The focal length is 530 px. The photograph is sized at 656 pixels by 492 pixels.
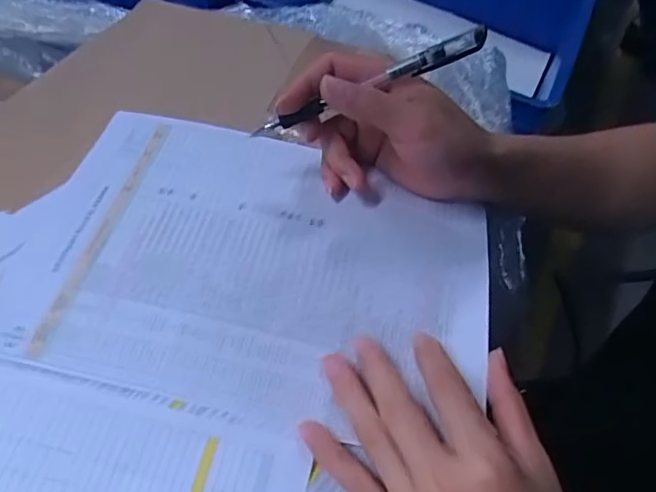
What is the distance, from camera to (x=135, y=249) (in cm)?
34.6

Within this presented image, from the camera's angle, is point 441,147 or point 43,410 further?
point 441,147

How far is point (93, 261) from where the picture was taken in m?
0.34

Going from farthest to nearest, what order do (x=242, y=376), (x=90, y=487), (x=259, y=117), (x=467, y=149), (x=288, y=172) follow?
(x=259, y=117) > (x=288, y=172) > (x=467, y=149) > (x=242, y=376) > (x=90, y=487)

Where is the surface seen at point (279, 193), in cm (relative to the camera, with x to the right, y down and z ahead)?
(-3.4, -3.8, 38.0)

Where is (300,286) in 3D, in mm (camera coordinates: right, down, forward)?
(-17, 25, 338)

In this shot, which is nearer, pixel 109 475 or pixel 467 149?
pixel 109 475

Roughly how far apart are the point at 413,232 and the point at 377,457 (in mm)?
156

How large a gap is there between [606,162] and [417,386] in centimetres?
24.1

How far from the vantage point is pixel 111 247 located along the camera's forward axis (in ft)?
1.13

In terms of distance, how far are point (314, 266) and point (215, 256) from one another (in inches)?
2.52

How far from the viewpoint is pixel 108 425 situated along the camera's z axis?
28.2cm

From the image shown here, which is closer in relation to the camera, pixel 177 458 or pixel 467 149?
pixel 177 458

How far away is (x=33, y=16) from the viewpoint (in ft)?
2.04

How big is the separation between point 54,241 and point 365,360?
21.1cm

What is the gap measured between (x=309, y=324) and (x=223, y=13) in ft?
1.26

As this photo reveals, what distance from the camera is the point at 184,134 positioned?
1.337 ft

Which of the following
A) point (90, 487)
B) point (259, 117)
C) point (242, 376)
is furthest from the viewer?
point (259, 117)

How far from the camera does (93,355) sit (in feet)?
0.99

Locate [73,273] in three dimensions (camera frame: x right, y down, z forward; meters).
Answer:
(-0.157, 0.017, 0.330)

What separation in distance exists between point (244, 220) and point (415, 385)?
0.510 feet

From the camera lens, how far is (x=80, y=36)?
641 mm

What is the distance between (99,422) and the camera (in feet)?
0.93
